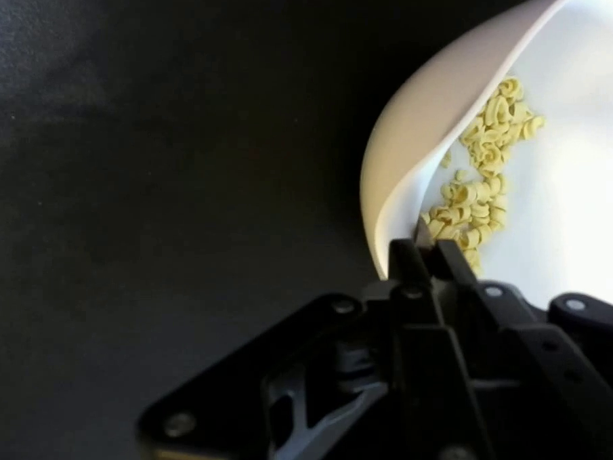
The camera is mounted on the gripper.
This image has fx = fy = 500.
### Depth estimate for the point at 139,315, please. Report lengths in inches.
about 12 inches

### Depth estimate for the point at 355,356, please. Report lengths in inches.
about 5 inches

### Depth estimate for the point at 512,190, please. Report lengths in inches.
about 14 inches

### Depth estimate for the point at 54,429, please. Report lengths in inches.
about 12 inches

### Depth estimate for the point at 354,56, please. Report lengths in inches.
about 13 inches

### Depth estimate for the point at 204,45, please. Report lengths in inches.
about 11 inches

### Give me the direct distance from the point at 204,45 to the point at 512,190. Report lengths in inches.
about 9 inches

